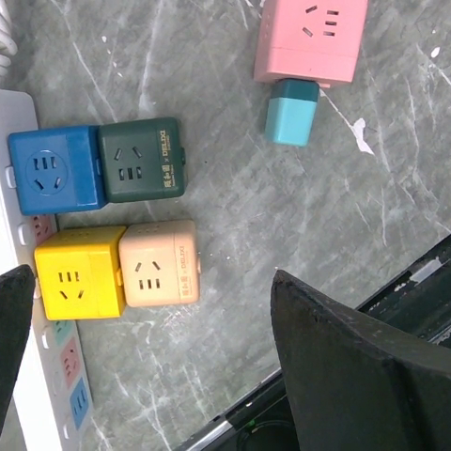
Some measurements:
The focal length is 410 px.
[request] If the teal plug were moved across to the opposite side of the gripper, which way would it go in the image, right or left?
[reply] Left.
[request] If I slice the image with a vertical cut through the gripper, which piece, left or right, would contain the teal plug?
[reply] Right.
